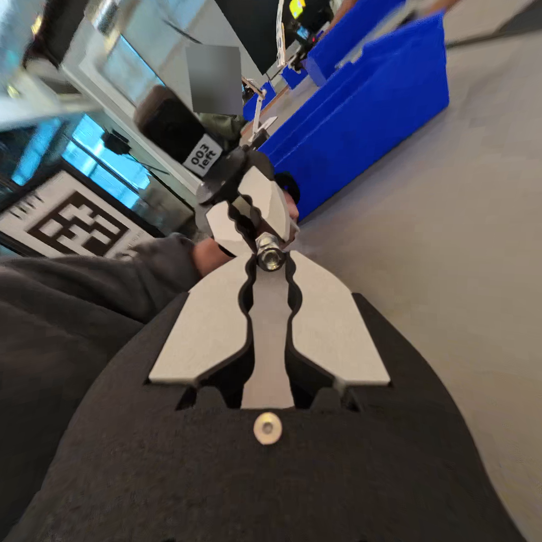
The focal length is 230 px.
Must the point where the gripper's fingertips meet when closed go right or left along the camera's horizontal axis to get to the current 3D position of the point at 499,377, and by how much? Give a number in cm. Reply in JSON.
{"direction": "right", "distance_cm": 13.3}

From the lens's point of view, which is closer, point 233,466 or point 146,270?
point 233,466

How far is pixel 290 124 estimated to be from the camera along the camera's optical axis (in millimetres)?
476

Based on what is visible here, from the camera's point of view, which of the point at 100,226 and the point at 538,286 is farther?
the point at 100,226

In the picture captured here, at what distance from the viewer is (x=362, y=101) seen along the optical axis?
29.1 cm

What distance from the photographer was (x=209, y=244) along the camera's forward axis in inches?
17.35

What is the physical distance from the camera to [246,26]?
9.288 feet

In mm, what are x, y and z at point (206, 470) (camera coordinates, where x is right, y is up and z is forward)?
(-12, -38, 43)

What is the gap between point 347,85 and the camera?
0.438 metres

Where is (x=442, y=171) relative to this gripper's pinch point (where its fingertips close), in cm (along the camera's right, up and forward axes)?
(19.1, 10.1, 10.9)

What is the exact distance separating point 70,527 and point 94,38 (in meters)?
5.762

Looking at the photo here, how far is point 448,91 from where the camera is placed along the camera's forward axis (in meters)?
0.302

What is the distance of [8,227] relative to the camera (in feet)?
1.649

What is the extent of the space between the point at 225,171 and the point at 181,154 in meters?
0.045

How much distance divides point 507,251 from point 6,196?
2.777 feet

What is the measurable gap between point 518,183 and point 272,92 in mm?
1924

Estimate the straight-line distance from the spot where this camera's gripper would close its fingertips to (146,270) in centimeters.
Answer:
38.3

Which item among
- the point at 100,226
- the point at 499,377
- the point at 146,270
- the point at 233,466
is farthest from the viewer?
the point at 100,226

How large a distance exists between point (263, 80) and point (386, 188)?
491.8cm

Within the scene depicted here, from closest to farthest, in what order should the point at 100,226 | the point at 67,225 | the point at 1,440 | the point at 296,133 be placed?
the point at 1,440 → the point at 296,133 → the point at 67,225 → the point at 100,226

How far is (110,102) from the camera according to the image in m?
4.063

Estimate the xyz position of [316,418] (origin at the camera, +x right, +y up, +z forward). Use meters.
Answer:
(0.010, -0.033, 0.051)

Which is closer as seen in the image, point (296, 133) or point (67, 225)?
point (296, 133)

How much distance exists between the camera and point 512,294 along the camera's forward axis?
0.150 m

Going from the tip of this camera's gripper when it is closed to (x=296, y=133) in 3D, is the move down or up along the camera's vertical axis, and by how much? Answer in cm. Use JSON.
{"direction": "up", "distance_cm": 28.1}

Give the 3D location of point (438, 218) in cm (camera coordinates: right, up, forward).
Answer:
(16.2, 5.1, 22.0)

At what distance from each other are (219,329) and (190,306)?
0.018 meters
